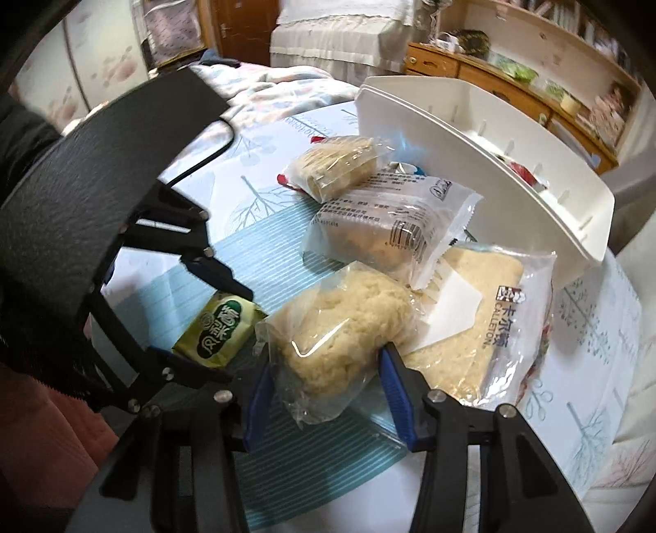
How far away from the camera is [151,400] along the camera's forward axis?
145 millimetres

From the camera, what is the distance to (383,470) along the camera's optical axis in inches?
5.00

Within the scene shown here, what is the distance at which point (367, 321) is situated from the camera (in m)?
0.11

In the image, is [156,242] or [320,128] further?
[320,128]

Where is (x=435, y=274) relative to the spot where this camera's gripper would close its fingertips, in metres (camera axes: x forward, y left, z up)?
(0.007, -0.060, 0.041)

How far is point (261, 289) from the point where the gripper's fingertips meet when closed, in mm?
91

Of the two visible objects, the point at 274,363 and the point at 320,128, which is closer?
the point at 274,363

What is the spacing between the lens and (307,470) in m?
0.13

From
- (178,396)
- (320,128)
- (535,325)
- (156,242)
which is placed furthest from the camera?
(320,128)

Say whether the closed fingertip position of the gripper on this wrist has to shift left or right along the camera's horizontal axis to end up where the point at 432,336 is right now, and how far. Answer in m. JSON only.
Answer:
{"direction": "right", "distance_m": 0.051}

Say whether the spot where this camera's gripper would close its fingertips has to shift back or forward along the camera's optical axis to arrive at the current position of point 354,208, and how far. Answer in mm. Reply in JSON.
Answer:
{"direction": "forward", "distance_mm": 35}

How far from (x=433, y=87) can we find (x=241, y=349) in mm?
430

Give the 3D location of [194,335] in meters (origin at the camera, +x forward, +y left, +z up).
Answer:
(0.144, 0.088, -0.035)

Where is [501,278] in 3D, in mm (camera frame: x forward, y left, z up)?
(123, -102, 2)

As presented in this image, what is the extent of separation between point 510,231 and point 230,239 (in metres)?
0.25

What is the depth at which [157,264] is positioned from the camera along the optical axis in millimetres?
210

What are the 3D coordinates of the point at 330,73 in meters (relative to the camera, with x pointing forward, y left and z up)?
(1.285, -0.008, 1.451)

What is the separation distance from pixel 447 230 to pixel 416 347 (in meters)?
0.08

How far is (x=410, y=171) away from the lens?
20.9 centimetres

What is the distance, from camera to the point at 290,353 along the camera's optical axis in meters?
0.10

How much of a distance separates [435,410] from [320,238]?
142 millimetres

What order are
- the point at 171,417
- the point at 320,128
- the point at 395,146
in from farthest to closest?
the point at 320,128 > the point at 395,146 > the point at 171,417

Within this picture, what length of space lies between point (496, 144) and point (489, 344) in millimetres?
393

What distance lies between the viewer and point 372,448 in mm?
135

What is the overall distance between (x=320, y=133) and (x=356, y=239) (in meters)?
0.24

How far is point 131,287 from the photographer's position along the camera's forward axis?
0.20 meters
